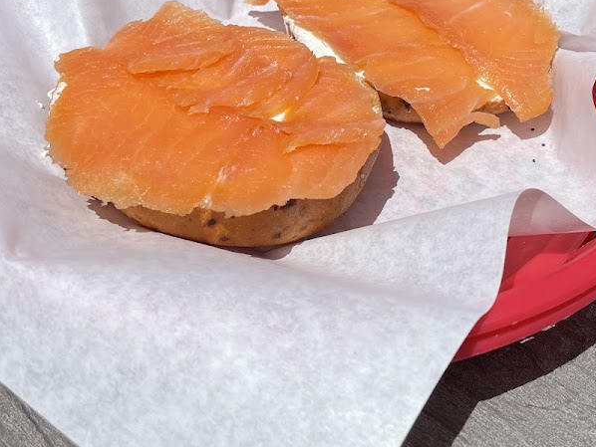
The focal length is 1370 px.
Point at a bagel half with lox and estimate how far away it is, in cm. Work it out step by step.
Pixel: (213, 128)
Edge pixels: (51, 102), (376, 157)
Size in the image = sqrt((376 - 51)**2 + (157 - 102)**2) = 330 px
True size ~ 10.4 cm
Depth = focal length * true size / size in the image = 1370 * 10.4 / 330 = 43.2 cm
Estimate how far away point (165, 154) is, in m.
0.425
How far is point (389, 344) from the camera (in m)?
0.376
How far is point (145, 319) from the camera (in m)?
0.382
